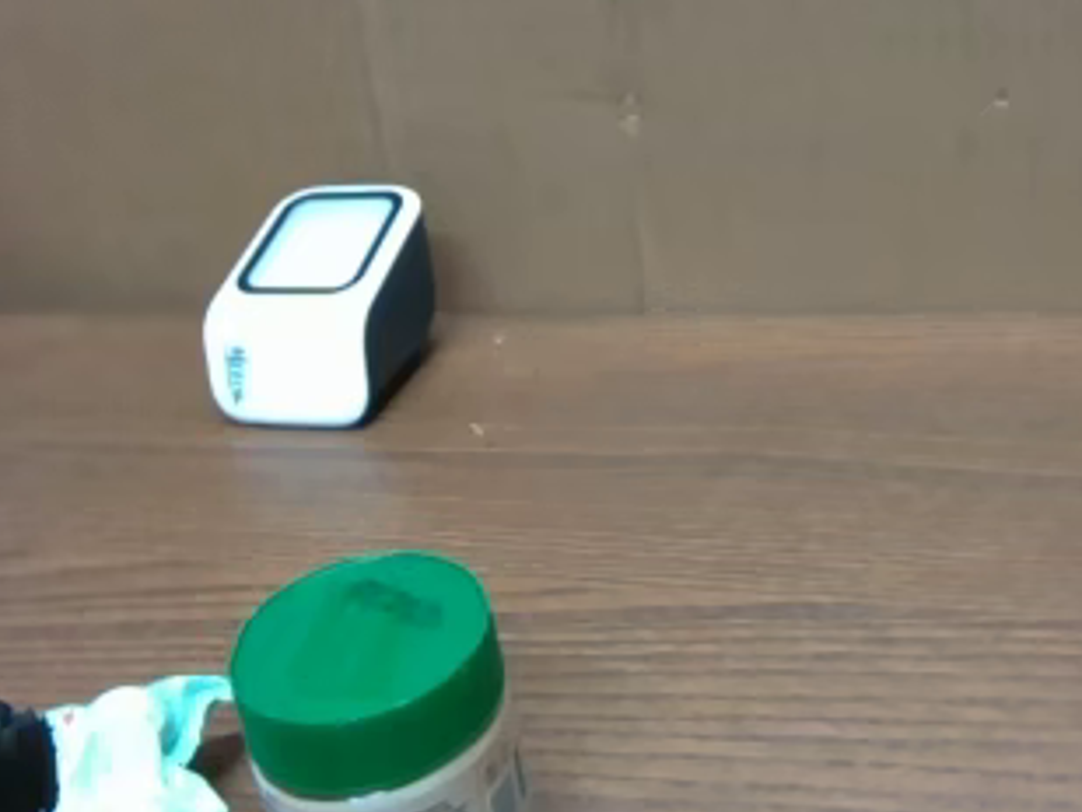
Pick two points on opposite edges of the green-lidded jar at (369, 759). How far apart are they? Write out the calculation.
Physical span ≈ 6.1 cm
Edge pixels: (260, 787), (511, 724)
Span in the image = sqrt((511 - 260)^2 + (787 - 724)^2) = 259 px
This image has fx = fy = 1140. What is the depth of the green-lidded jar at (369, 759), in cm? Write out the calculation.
Distance from the camera = focal length * physical span / span in the image = 1140 * 6.1 / 259 = 26.8 cm
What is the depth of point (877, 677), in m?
0.369
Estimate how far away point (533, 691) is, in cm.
37.9
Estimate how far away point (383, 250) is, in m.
0.579
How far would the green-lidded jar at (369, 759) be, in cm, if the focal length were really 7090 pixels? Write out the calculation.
Distance from the camera = focal length * physical span / span in the image = 7090 * 6.1 / 259 = 167.0 cm
